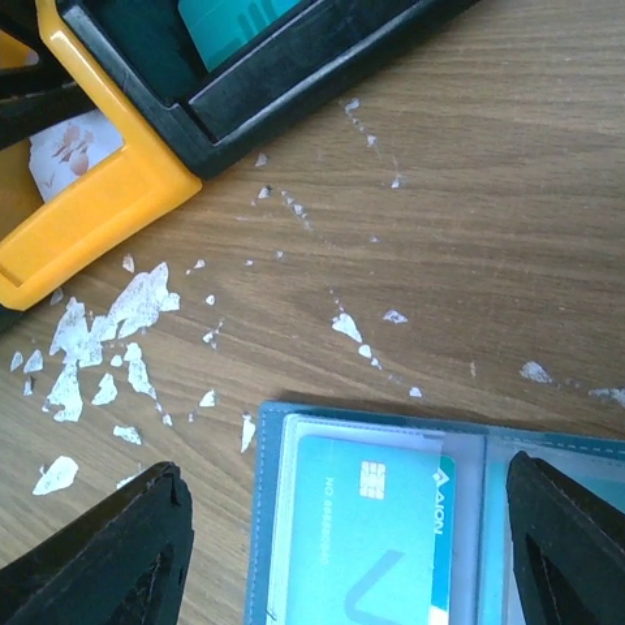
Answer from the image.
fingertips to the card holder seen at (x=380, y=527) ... 6.8 cm.
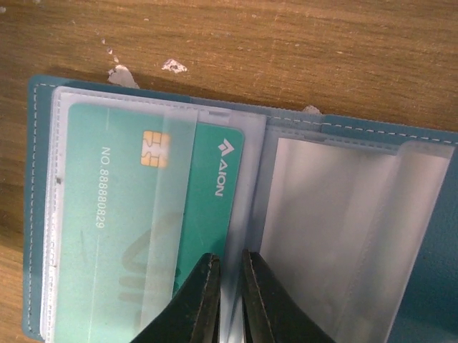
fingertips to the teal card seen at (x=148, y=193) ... 3.8 cm.
